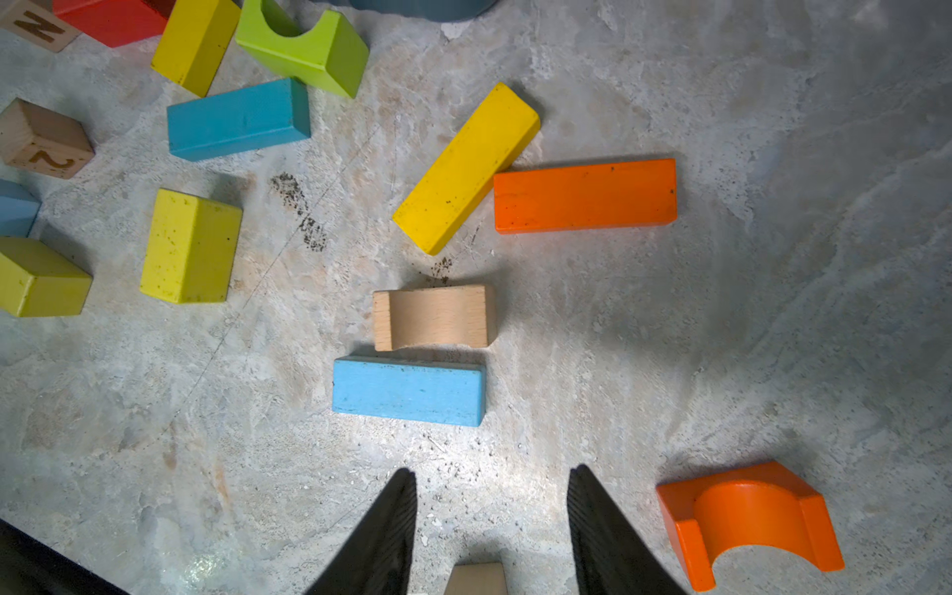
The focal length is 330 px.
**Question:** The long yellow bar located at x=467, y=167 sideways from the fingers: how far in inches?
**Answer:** left 0.3

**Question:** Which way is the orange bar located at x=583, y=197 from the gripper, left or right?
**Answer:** right

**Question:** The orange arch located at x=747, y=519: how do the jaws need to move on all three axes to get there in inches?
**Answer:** right 4.9, down 2.8, forward 1.4

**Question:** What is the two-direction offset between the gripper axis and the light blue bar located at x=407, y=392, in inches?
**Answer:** left 1.6, down 1.5

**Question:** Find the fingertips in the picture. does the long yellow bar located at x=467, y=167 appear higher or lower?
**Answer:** Higher

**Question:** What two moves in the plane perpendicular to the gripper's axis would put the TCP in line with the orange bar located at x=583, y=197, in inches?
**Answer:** right 2.0, up 2.1

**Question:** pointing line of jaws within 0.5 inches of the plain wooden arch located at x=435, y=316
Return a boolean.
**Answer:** False

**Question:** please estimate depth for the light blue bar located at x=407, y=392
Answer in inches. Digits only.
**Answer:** 7.2

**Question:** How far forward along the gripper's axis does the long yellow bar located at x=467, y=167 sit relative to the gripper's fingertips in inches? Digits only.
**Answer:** 5.0

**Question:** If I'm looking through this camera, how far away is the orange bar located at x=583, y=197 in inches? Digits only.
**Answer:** 6.7

